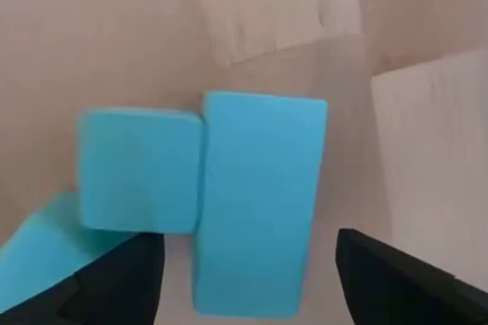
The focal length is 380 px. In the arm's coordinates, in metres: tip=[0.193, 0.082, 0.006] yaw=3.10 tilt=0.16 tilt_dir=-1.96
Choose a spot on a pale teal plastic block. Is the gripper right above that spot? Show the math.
Pale teal plastic block: at (262, 128)
Where the gripper would land: (252, 248)
Error right in the image ≈ 0.000 m
Error up in the image ≈ 0.036 m
Image right, in the arm's axes = (cos(yaw), sin(yaw)) = (cos(3.10), sin(3.10)) = (-0.999, 0.042)
Image up, in the arm's axes = (-sin(yaw), cos(yaw)) = (-0.042, -0.999)
Move = error right * image right + error up * image up = 0.000 * (-0.999, 0.042) + 0.036 * (-0.042, -0.999) = (-0.002, -0.036) m
Goal = tip + move = (0.193, 0.082) + (-0.002, -0.036) = (0.191, 0.046) m
Length of the move = sqrt((-0.002)^2 + (-0.036)^2) = 0.036 m
Lined up (within 0.02 m)? 0.036 >= 0.02, so no
